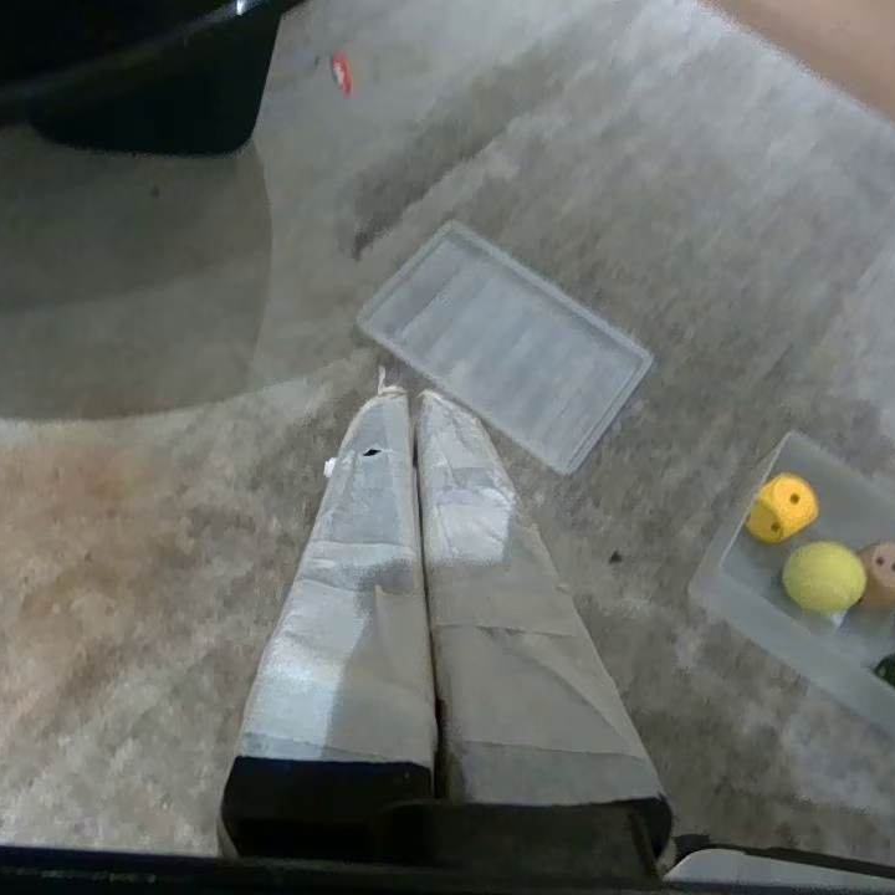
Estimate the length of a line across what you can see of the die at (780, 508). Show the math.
Real size ≈ 6.7 cm
Opposite edges: (748, 531), (810, 487)
Size in pixels = sqrt((810 - 748)^2 + (531 - 487)^2) = 76 px
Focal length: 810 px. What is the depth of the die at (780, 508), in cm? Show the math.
Depth = focal length * real size / size in pixels = 810 * 6.7 / 76 = 71.4 cm
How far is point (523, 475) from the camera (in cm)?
78.1
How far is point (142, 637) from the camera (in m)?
0.68
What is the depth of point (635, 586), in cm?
75.1
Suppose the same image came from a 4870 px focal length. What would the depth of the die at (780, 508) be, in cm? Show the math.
Depth = focal length * real size / size in pixels = 4870 * 6.7 / 76 = 429.3 cm
